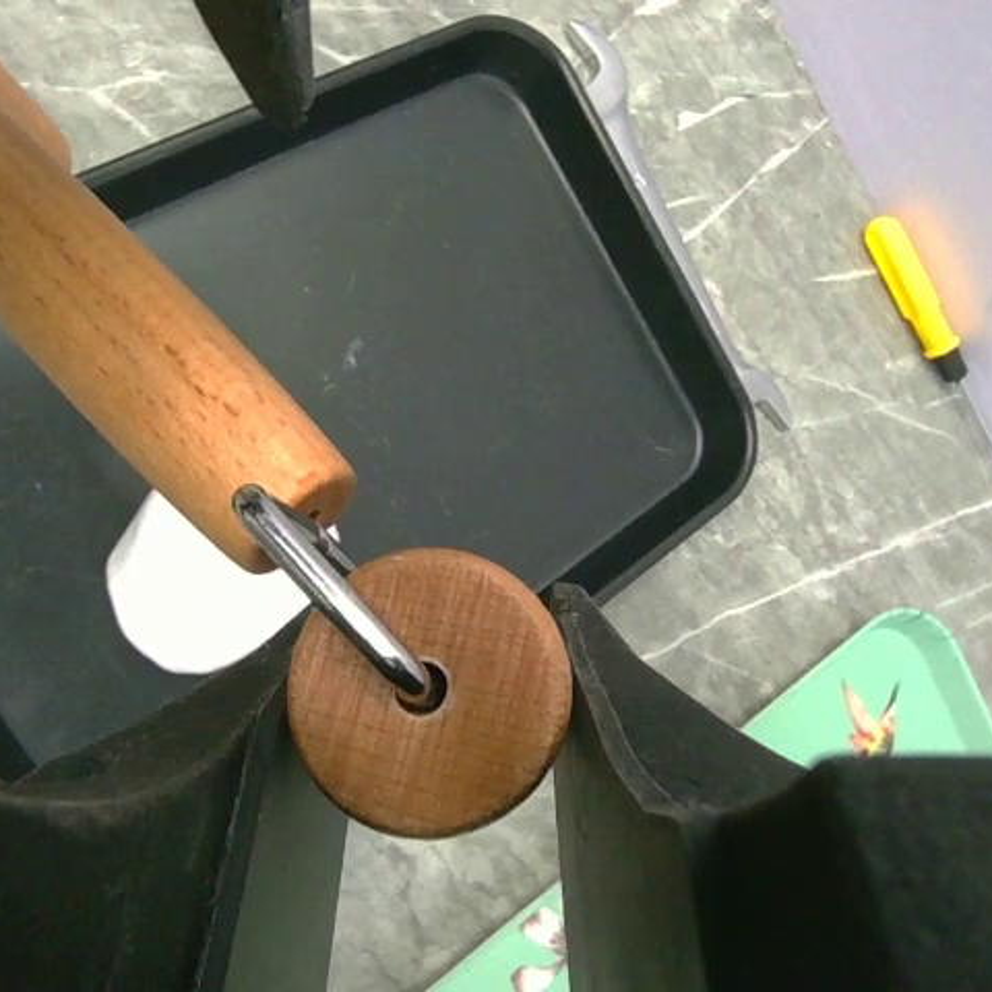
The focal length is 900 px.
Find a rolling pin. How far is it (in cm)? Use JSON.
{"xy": [147, 362], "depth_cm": 11.7}
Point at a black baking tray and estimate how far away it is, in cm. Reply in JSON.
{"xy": [420, 249], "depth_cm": 38.6}
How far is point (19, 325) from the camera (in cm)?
12.4
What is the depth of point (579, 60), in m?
0.427
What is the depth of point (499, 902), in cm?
37.4
